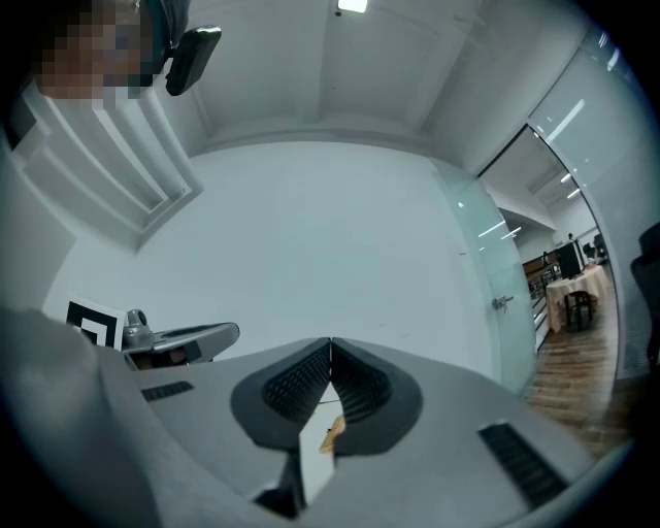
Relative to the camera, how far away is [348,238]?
78.8 cm

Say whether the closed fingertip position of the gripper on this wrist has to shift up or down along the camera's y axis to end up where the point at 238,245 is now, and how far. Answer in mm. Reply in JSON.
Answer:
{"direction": "up", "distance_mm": 134}

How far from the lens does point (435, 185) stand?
3.485 feet

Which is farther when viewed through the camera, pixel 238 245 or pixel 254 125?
pixel 254 125

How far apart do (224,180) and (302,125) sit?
109.7 cm

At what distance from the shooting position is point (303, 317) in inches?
25.11

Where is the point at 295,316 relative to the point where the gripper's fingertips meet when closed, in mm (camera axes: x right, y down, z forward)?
(-145, 177, 528)

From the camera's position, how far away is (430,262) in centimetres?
81.1

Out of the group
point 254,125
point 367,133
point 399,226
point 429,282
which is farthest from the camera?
point 367,133

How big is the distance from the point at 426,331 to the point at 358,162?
1.162m

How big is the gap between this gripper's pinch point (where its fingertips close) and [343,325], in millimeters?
590

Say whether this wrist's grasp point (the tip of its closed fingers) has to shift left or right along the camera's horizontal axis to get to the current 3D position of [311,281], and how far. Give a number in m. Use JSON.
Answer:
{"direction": "left", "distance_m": 0.080}

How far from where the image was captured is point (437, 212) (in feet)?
3.129

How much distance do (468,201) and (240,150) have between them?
71.77 inches

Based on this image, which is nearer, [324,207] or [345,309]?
[345,309]

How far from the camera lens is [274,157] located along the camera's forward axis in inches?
36.73

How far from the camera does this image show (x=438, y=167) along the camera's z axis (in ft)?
3.520

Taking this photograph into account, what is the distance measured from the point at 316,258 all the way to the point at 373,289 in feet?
1.022

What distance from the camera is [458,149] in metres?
1.241

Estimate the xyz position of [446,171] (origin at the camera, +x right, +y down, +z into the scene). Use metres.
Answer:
(0.987, -0.780, 1.045)

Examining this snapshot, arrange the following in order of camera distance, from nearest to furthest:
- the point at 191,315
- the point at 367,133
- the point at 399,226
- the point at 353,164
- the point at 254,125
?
the point at 191,315, the point at 399,226, the point at 353,164, the point at 254,125, the point at 367,133

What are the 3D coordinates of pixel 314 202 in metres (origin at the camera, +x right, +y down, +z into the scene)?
(-0.096, -0.334, 0.836)

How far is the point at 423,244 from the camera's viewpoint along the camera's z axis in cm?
84.2

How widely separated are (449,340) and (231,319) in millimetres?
1093

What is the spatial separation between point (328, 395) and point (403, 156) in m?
1.717

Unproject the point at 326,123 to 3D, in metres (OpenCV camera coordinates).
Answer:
(-0.052, -1.509, 1.353)

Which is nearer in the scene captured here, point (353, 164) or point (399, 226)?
point (399, 226)
